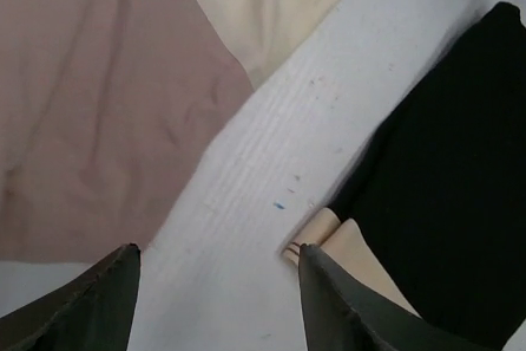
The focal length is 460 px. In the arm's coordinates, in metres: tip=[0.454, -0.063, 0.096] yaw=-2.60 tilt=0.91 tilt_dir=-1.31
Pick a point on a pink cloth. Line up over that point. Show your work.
Pink cloth: pixel (15, 88)
Where the gripper would land: (173, 229)
Error right in the image ≈ -0.066 m
Error up in the image ≈ 0.057 m
Image right, in the arm's axes = (cos(yaw), sin(yaw)) = (cos(-2.60), sin(-2.60)) = (-0.857, -0.516)
Image up, in the arm's axes = (-sin(yaw), cos(yaw)) = (0.516, -0.857)
Move = error right * image right + error up * image up = -0.066 * (-0.857, -0.516) + 0.057 * (0.516, -0.857) = (0.086, -0.015) m
New position = tip + move = (0.454, -0.063) + (0.086, -0.015) = (0.540, -0.078) m
Length of the move = sqrt(0.086^2 + (-0.015)^2) = 0.087 m
Lined up to begin with (within 0.02 m)? 0.087 >= 0.02, so no
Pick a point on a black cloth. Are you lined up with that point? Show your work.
Black cloth: pixel (498, 148)
Where the gripper would land: (173, 229)
Error right in the image ≈ 0.217 m
Error up in the image ≈ 0.047 m
Image right, in the arm's axes = (cos(yaw), sin(yaw)) = (cos(-2.60), sin(-2.60)) = (-0.857, -0.516)
Image up, in the arm's axes = (-sin(yaw), cos(yaw)) = (0.516, -0.857)
Move = error right * image right + error up * image up = 0.217 * (-0.857, -0.516) + 0.047 * (0.516, -0.857) = (-0.162, -0.152) m
New position = tip + move = (0.454, -0.063) + (-0.162, -0.152) = (0.292, -0.215) m
Length of the move = sqrt((-0.162)^2 + (-0.152)^2) = 0.222 m
Lined up (within 0.02 m)? 0.222 >= 0.02, so no
